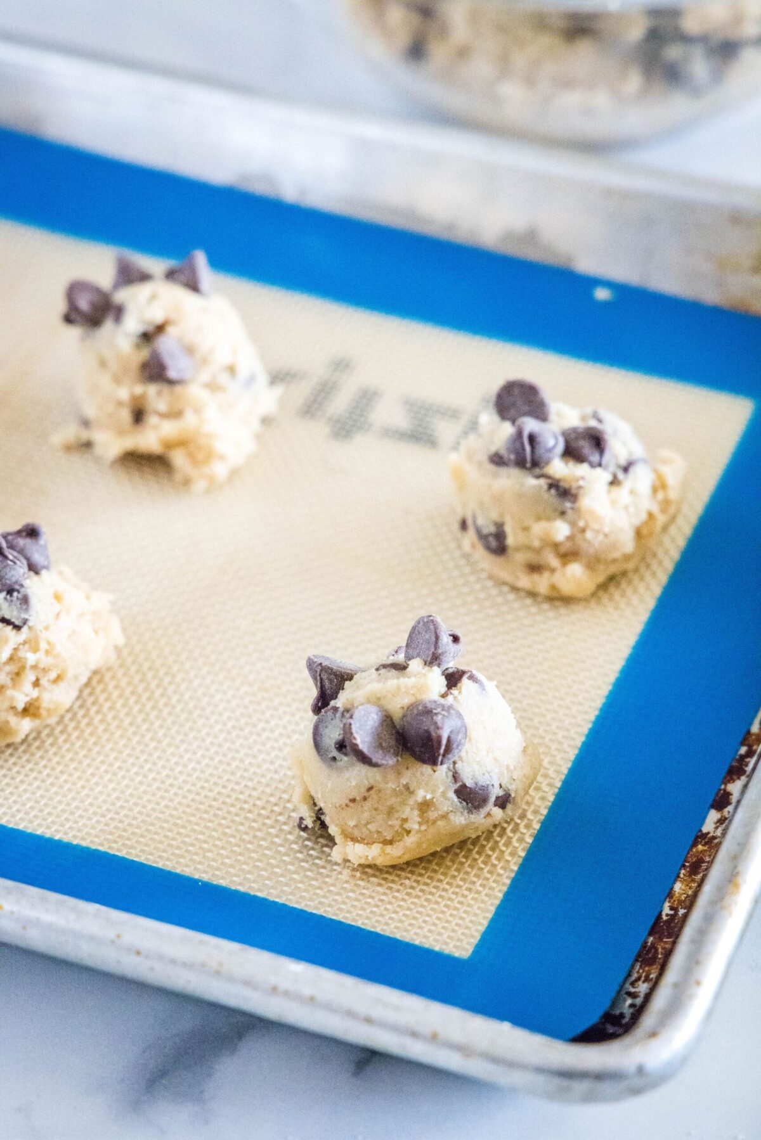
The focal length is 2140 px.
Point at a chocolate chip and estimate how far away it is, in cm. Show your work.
Position in the image: (434, 731)
Edge pixels: (413, 704), (454, 758)
Span in pixels = √((454 - 413)² + (758 - 704)²) = 68 px
Physical span ≈ 1.3 cm
Depth = focal length · physical span / span in pixels = 2140 · 1.3 / 68 = 40.9 cm
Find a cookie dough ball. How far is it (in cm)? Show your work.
Position in the image: (408, 753)
Edge pixels: (300, 814), (503, 700)
Span in pixels = √((503 - 300)² + (814 - 700)²) = 233 px
Physical span ≈ 4.6 cm
Depth = focal length · physical span / span in pixels = 2140 · 4.6 / 233 = 42.2 cm
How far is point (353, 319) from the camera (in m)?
0.55
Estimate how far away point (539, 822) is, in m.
0.43
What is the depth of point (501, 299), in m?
0.55
